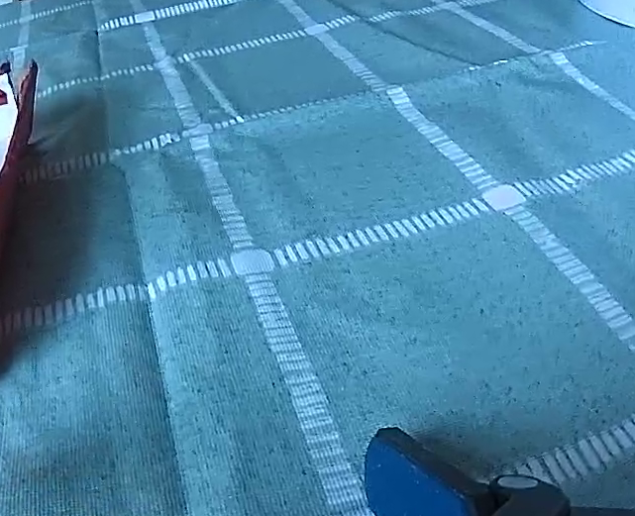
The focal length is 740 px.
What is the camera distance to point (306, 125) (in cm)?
31.1

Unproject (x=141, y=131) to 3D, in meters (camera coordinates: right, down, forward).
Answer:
(-0.078, -0.057, 0.323)

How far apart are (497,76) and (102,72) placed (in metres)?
0.216

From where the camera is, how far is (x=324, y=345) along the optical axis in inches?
7.81

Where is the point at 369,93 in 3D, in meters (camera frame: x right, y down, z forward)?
(0.025, -0.073, 0.328)

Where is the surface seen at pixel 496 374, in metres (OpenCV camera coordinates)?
(0.046, 0.029, 0.184)

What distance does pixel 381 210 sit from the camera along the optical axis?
25.1cm

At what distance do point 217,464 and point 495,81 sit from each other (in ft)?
0.763

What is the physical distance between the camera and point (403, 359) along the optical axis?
19.2cm

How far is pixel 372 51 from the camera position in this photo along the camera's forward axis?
1.228 ft

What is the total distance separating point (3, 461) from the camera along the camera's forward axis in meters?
0.168

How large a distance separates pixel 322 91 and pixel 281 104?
0.071 ft

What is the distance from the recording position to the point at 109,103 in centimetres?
35.6

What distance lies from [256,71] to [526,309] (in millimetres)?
216

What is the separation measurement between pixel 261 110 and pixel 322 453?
0.194 metres

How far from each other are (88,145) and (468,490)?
261 millimetres

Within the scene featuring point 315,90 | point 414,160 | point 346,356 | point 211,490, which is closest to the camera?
point 211,490

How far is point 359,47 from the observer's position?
0.381m

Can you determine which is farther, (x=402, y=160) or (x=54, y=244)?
(x=402, y=160)

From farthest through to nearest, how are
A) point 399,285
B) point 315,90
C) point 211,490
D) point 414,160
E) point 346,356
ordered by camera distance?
1. point 315,90
2. point 414,160
3. point 399,285
4. point 346,356
5. point 211,490

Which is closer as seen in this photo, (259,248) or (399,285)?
(399,285)

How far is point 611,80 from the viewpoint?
323mm

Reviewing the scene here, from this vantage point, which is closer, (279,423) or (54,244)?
(279,423)
